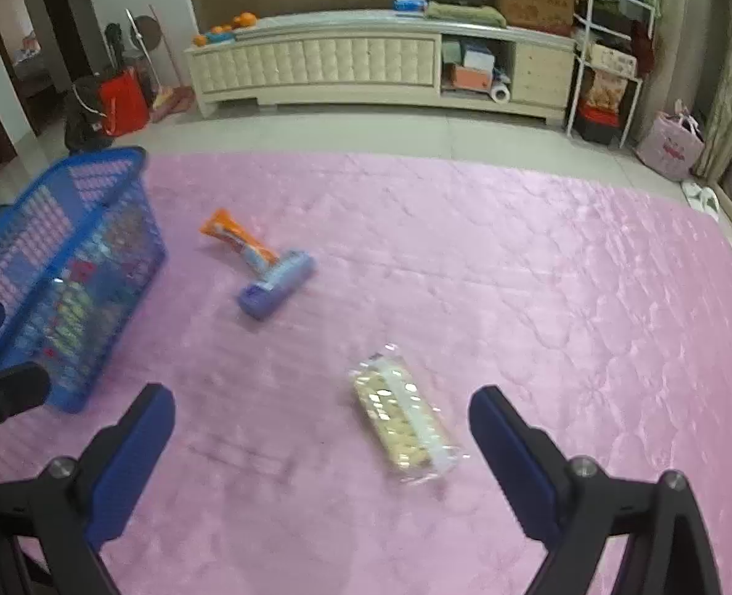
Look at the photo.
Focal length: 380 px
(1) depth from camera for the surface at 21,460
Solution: It's roughly 0.204 meters from the lens.
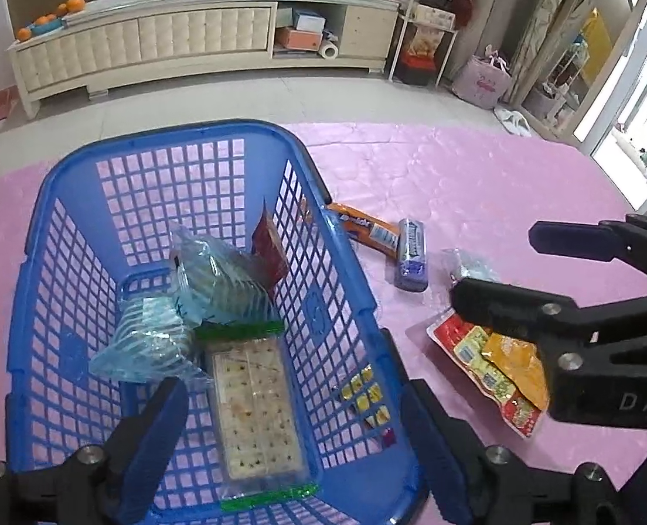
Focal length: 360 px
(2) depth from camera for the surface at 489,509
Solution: It's roughly 0.056 meters from the lens.
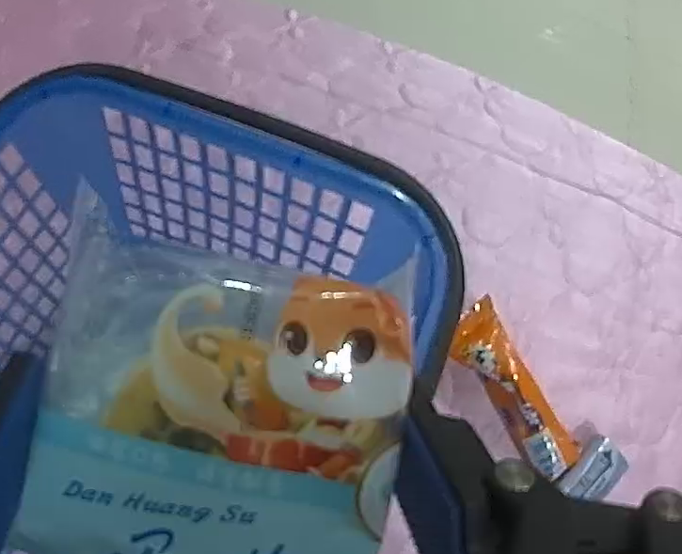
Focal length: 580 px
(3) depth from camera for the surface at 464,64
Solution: It's roughly 0.897 meters from the lens.
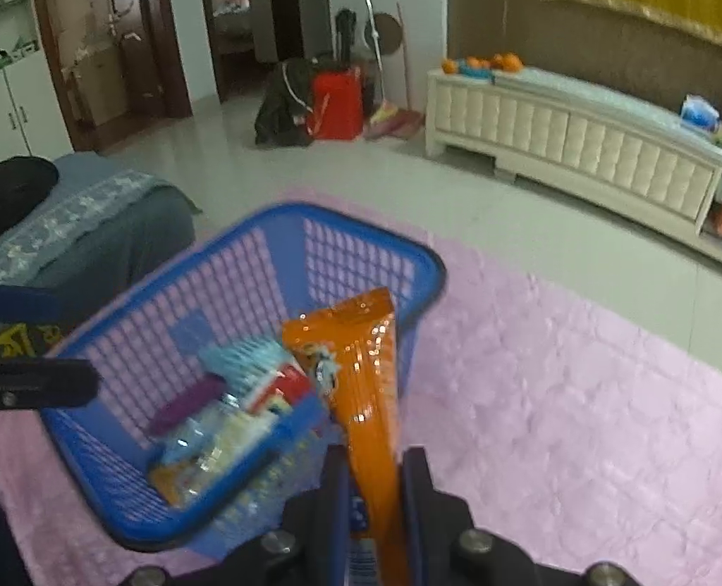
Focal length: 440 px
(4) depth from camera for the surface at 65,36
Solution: It's roughly 2.355 meters from the lens.
